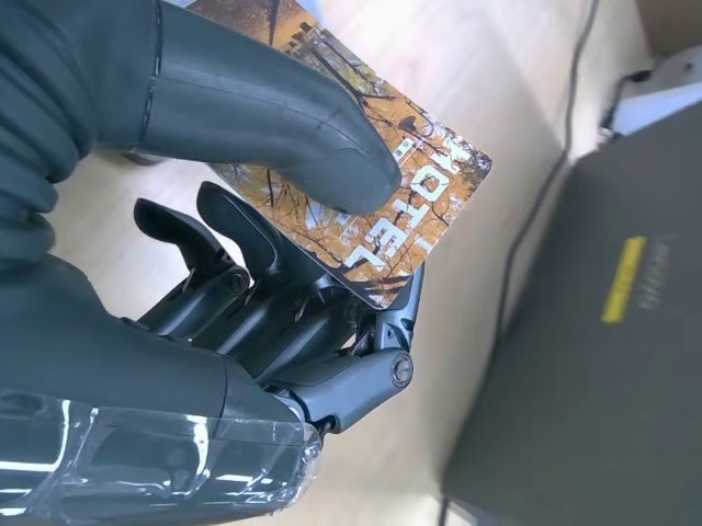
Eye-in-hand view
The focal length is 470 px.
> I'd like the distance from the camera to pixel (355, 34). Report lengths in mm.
304
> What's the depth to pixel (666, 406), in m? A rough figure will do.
0.24
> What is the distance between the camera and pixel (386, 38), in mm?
321
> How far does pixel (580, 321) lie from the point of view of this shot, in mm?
331
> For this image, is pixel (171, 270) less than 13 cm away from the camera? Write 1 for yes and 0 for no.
0
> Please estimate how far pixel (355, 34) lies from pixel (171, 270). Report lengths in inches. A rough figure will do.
7
